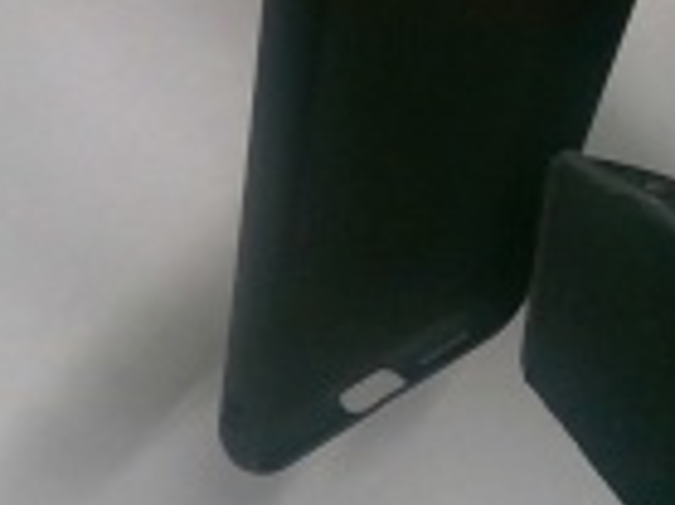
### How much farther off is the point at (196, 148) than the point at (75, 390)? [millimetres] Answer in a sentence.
Depth difference is 49 millimeters.

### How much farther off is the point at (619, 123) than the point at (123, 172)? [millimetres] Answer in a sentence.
Depth difference is 128 millimeters.

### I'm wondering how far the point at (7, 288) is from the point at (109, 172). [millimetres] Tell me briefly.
Approximately 44 millimeters.

